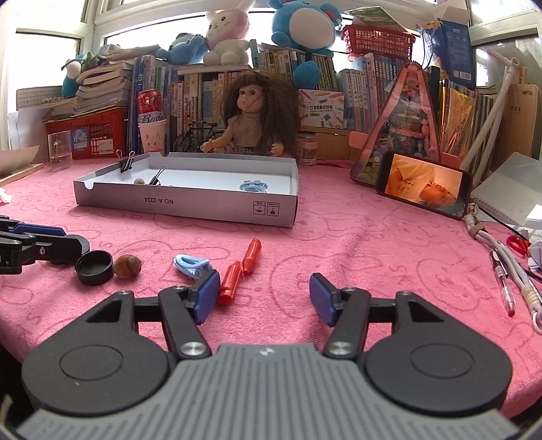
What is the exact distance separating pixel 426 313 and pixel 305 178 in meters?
0.413

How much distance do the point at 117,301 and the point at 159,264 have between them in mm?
120

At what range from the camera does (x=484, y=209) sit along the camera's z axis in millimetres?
339

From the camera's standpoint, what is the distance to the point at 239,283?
0.178 metres

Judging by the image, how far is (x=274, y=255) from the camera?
21.9cm

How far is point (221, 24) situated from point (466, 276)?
83.0cm

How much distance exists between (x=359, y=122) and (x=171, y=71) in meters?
0.540

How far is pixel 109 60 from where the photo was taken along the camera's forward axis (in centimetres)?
60.6

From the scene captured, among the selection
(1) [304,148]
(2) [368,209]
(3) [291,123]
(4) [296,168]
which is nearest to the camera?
(2) [368,209]

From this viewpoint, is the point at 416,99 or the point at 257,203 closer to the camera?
the point at 257,203

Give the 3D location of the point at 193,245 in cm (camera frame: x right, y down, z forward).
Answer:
(-6.8, 2.8, 22.4)

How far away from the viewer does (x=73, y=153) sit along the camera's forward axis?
64.7cm

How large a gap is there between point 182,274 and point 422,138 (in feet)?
1.452

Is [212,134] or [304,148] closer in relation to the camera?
[304,148]

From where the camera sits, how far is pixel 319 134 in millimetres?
606

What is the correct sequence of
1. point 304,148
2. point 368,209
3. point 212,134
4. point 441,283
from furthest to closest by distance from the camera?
1. point 212,134
2. point 304,148
3. point 368,209
4. point 441,283

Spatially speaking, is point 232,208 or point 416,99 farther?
point 416,99

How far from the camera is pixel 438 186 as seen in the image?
0.342 meters

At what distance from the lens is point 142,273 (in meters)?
0.177

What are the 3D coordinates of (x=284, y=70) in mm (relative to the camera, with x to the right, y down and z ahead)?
(46, -401, 617)

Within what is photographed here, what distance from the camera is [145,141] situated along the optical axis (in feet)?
1.917

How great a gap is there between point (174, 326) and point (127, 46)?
111.6 cm

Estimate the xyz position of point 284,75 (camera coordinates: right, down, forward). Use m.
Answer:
(0.045, -0.385, 0.622)
